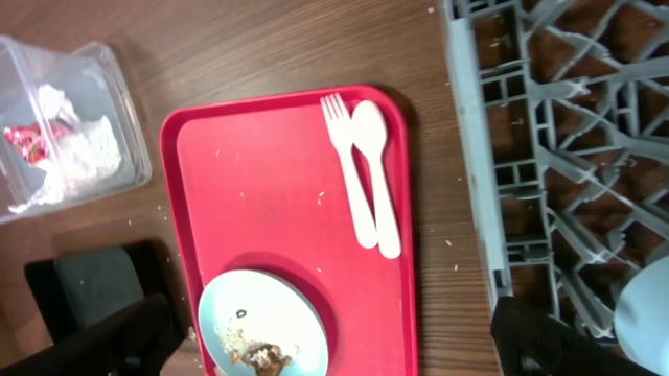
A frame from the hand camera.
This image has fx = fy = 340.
Question: What lateral offset do the fingertips have to make up to be aligned with the light blue plate at (252, 302)? Roughly is fine. Spell it out.
Answer: ten centimetres left

Question: How far are the tips of the gripper jaws from the white spoon at (370, 134)? Roughly is fine. Spell it out.
Answer: twenty-five centimetres

